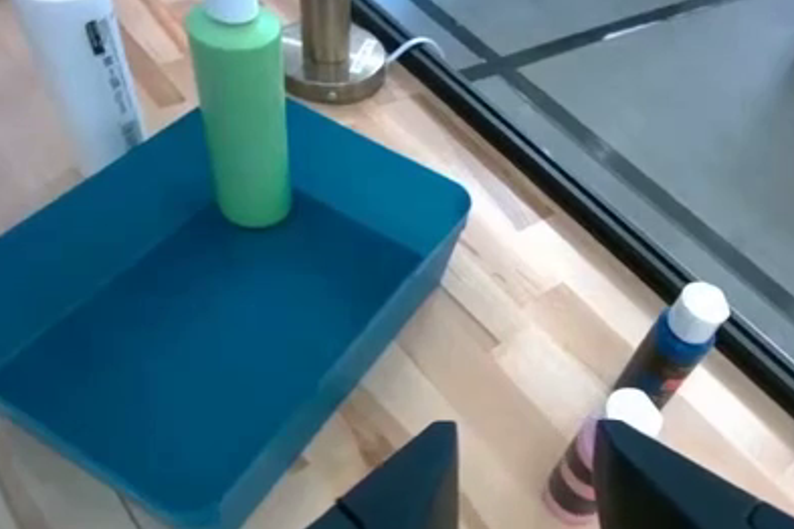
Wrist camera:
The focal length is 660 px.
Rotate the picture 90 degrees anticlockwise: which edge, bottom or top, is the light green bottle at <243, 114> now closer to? bottom
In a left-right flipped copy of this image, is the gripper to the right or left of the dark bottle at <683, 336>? right
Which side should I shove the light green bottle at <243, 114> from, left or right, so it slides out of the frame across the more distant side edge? left
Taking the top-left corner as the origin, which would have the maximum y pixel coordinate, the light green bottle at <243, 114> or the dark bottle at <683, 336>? the dark bottle
